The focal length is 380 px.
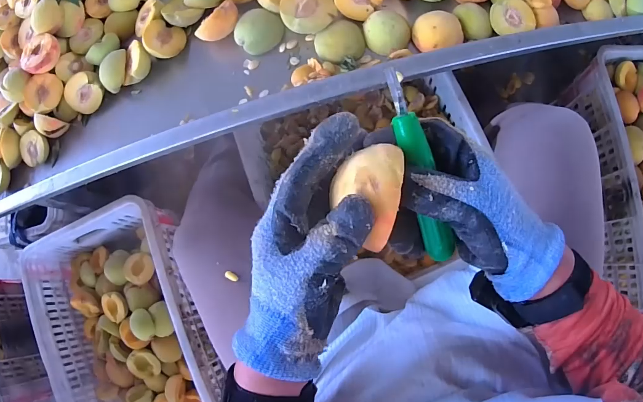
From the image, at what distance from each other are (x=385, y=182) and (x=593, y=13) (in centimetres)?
48.8

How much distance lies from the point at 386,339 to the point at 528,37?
374 mm

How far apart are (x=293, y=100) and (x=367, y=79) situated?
0.081 m

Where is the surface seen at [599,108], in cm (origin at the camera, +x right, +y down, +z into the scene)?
(53.5, -16.8, 56.2)

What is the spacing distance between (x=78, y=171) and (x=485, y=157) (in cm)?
45.2

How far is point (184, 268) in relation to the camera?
1.580 feet

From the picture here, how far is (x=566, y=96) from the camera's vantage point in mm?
706

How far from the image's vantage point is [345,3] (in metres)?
0.413

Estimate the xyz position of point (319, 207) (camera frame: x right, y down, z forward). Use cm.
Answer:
(-0.1, 0.4, 23.7)

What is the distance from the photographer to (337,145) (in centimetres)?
23.3

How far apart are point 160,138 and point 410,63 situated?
287mm

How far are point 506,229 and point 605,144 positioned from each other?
567 mm

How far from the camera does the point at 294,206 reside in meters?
0.231

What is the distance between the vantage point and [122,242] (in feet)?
2.361

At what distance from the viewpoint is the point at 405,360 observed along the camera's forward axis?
320mm

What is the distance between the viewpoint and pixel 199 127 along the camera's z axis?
0.388 m

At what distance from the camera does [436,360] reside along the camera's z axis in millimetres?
311

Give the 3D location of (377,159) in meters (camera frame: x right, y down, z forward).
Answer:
(0.034, -0.024, 0.222)
